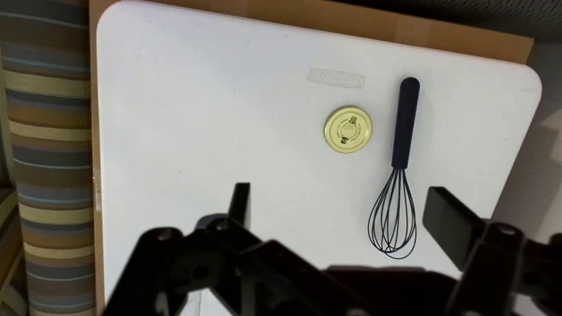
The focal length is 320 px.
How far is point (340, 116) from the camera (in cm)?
43.7
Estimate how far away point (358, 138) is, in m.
0.450
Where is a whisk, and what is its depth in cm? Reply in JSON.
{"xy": [391, 226], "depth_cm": 51.1}
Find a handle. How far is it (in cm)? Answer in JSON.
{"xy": [410, 84], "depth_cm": 42.2}
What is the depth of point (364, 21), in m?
0.447
